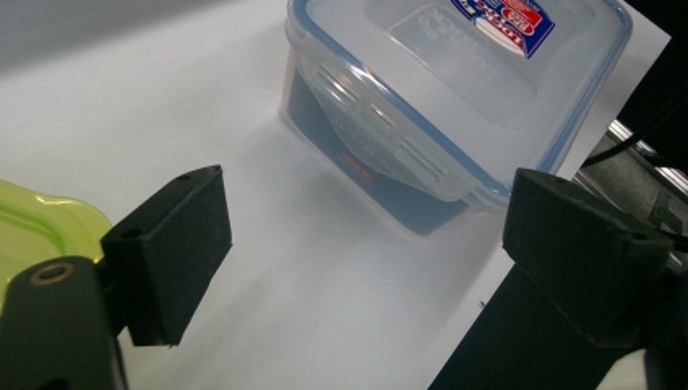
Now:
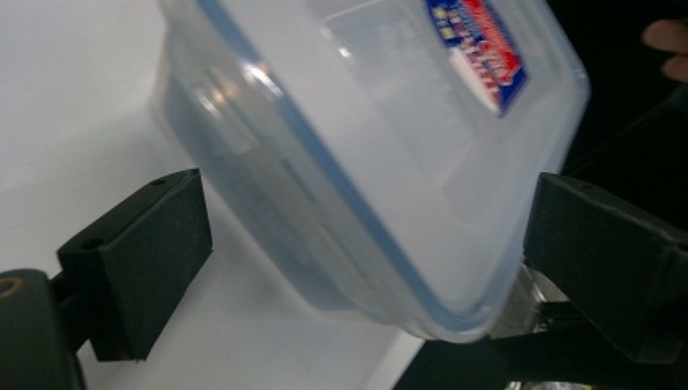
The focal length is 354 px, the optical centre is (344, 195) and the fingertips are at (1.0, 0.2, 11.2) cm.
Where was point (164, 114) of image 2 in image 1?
[289, 114]
